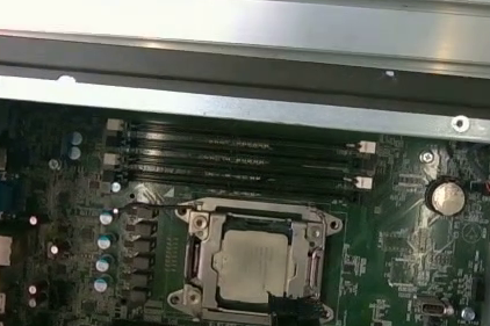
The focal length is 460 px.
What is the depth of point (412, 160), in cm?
28.5
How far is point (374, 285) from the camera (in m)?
0.29
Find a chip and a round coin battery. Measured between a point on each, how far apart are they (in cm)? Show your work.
Chip: pixel (254, 268), depth ≈ 28.0 cm
Round coin battery: pixel (445, 196), depth ≈ 27.9 cm
Difference in the image plane ≈ 12.4 cm
Depth difference = 28.0 - 27.9 = 0.1 cm
Distance = √(difference in the image plane² + depth difference²) = √(12.4² + 0.1²) = 12.4 cm
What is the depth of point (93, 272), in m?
0.29
